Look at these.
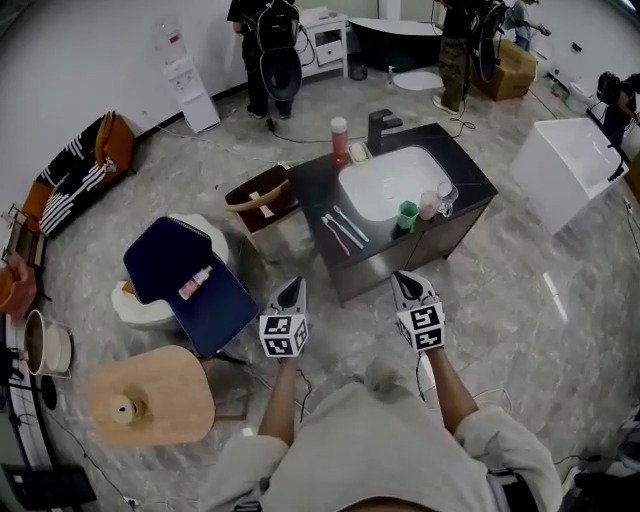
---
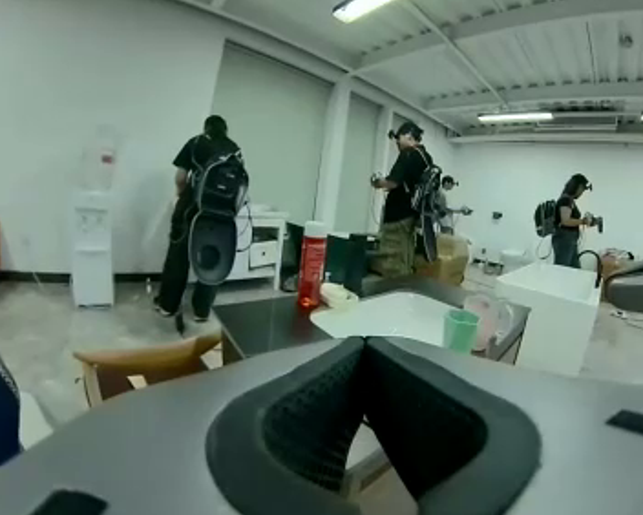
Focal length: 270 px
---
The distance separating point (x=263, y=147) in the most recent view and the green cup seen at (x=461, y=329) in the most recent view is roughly 3.1m.
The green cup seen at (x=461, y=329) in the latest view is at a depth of 0.5m.
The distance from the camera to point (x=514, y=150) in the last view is 3.9m.
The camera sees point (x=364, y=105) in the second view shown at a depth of 3.7m.
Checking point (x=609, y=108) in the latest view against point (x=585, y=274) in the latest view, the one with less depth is point (x=585, y=274) in the latest view.
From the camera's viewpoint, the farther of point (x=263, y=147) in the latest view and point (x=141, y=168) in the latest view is point (x=263, y=147) in the latest view.
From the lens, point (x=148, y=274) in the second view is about 2.6m away.
